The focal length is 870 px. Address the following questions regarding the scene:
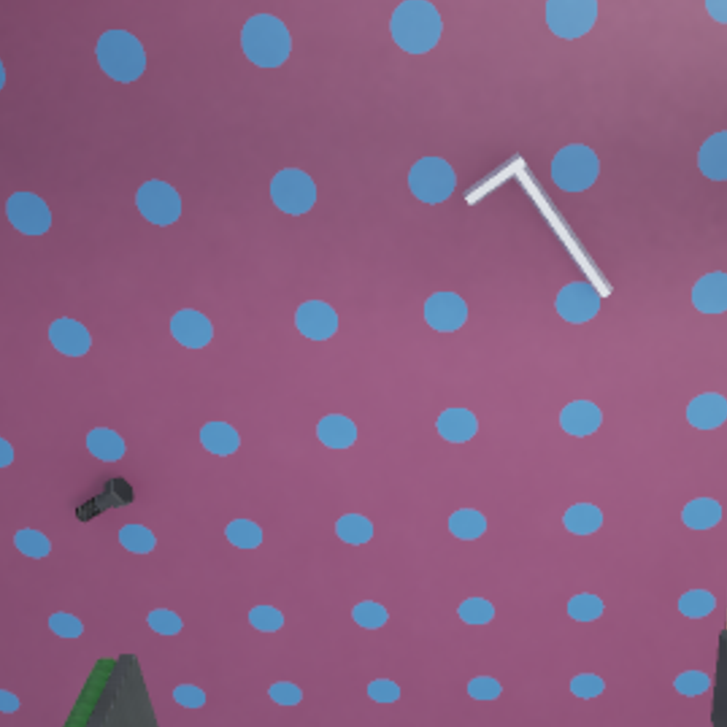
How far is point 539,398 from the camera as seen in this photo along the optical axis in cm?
35.4

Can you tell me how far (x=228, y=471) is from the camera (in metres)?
0.392

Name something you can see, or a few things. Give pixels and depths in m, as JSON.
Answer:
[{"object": "bolt", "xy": [106, 498], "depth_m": 0.392}, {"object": "hex key", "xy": [547, 212], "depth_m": 0.315}]

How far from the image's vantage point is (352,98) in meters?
0.313

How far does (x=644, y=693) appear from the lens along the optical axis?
419 mm

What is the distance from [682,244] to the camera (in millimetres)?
318

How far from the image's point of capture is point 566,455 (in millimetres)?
365

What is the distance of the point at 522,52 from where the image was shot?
0.298m

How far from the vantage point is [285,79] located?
1.030 feet
